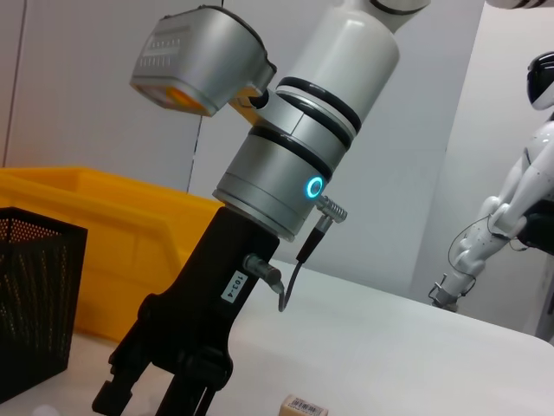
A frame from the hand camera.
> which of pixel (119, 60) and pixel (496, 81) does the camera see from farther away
Pixel (496, 81).
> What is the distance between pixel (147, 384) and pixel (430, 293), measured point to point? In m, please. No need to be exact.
1.86 m.
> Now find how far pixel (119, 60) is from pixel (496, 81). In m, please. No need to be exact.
2.10 m.
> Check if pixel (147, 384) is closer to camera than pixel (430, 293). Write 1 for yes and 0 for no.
1
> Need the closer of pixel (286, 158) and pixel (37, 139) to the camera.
Pixel (286, 158).
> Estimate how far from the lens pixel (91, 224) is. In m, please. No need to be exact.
0.45 m.
